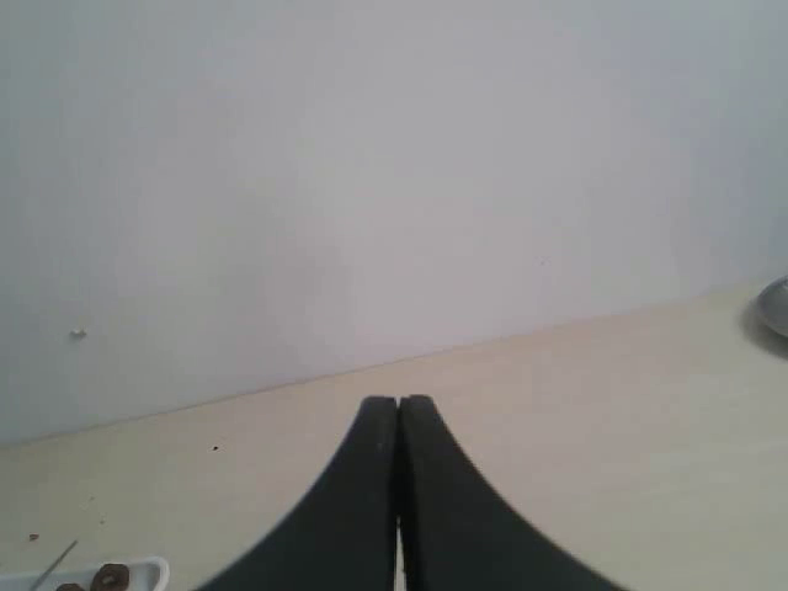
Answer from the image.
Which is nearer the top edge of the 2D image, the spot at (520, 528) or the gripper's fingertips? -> The gripper's fingertips are nearer the top of the 2D image than the spot at (520, 528).
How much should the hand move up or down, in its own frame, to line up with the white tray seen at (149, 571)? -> It's 29.2 centimeters down.
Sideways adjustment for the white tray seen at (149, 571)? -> 17.8 centimeters to the left, roughly.
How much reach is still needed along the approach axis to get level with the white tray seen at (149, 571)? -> Roughly 25.0 centimeters.
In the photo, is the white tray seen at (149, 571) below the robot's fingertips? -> Yes.
